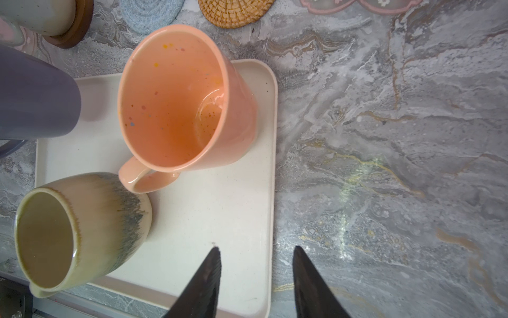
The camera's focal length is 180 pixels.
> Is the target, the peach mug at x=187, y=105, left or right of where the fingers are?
left
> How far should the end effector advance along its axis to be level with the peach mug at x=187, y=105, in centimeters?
13.1
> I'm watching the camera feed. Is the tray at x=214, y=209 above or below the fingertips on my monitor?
above
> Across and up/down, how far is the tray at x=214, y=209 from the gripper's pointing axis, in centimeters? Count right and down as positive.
[-4.6, 6.0]
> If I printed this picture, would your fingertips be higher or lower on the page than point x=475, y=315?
higher
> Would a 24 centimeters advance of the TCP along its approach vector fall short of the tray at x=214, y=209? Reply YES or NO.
NO
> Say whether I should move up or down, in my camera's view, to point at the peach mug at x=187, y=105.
up
